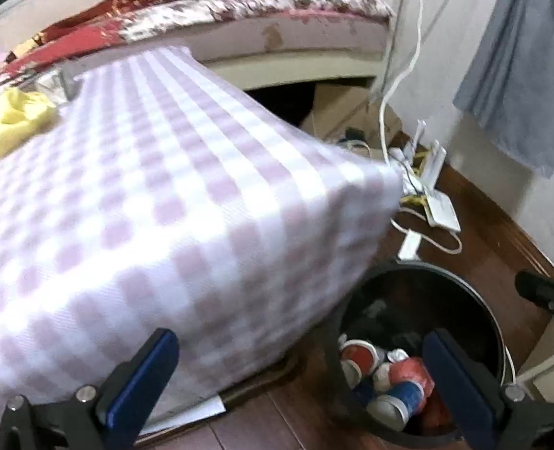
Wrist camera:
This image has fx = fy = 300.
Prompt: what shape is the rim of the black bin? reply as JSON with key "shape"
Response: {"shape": "round"}

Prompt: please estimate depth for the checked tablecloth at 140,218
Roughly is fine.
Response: The depth is 14 cm.

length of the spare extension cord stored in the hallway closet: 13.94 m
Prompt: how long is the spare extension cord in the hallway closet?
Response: 13.94 m

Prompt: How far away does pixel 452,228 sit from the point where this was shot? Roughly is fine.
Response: Somewhere near 71 cm.

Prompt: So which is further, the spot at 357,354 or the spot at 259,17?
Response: The spot at 259,17 sits farther back.

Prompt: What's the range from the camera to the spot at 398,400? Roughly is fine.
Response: Its depth is about 33 cm.

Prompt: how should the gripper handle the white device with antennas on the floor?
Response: Grip it gently by its body and avoid tugging the attached cables or bending the antennas.

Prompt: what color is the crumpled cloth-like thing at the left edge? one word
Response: Yellow

